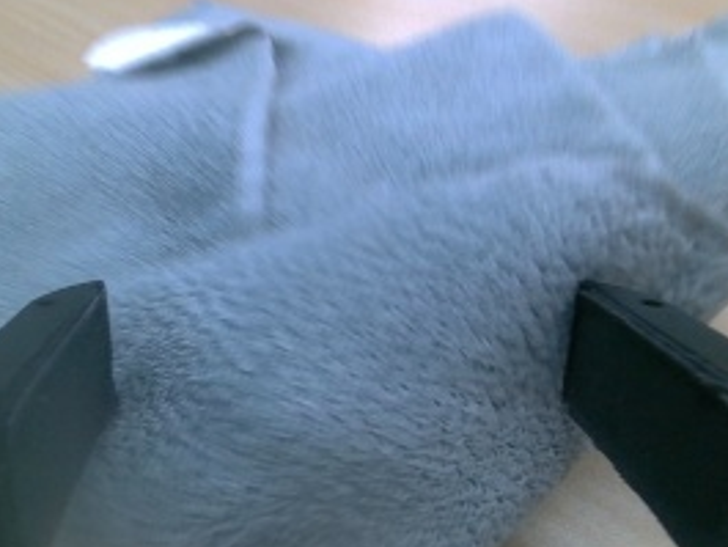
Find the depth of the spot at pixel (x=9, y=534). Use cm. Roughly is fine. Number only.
6
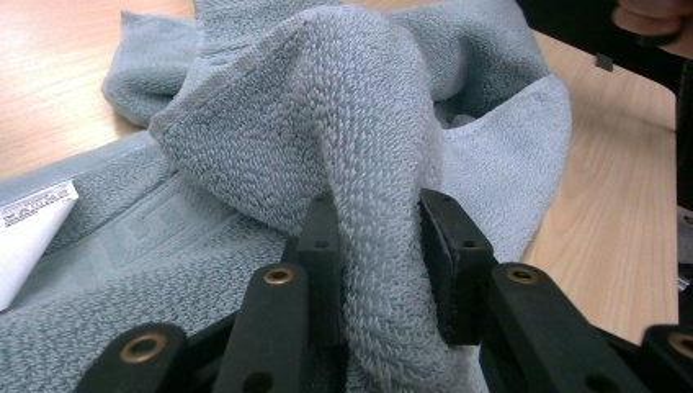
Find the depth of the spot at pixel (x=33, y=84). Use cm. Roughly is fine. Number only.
22
